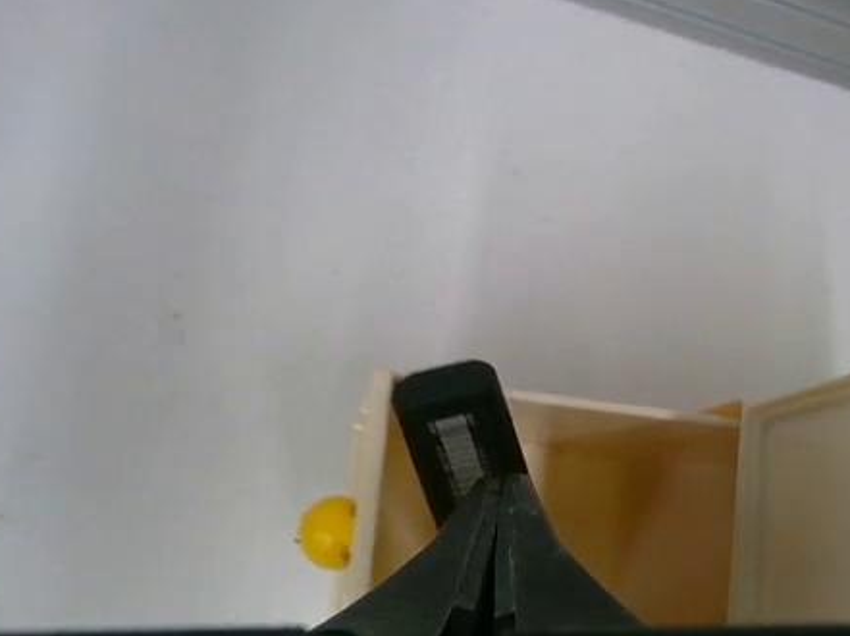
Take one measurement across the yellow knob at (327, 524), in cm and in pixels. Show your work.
Real size ~ 1.7 cm
Edges: (321, 566), (331, 497)
Size in pixels = sqrt((331 - 321)**2 + (566 - 497)**2) = 70 px
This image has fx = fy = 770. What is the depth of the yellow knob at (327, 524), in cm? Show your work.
Distance = focal length * real size / size in pixels = 770 * 1.7 / 70 = 18.7 cm
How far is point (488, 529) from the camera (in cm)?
11.5
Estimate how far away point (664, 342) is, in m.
0.371
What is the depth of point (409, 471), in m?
0.173
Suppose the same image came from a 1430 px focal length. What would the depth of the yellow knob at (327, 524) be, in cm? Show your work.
Distance = focal length * real size / size in pixels = 1430 * 1.7 / 70 = 34.7 cm
